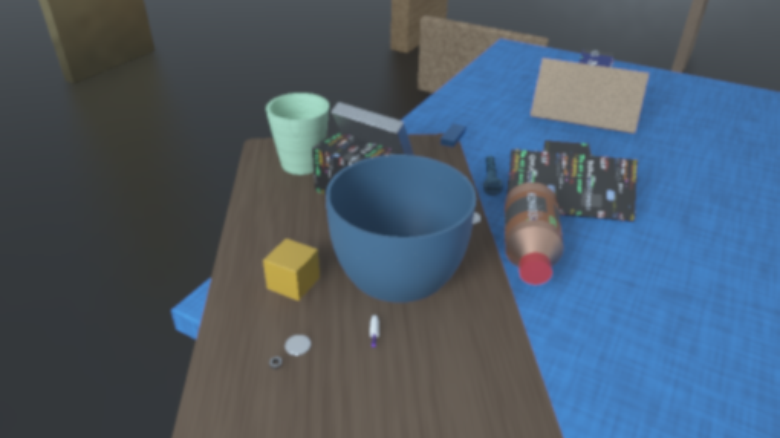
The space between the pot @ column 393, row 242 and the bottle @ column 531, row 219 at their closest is 0.041 m.
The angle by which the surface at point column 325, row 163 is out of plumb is 0°.
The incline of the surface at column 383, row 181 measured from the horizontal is 86°.
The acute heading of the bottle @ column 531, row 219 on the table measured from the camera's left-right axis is 81°.
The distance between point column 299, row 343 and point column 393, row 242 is 0.126 m.
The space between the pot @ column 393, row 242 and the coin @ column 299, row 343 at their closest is 0.071 m.
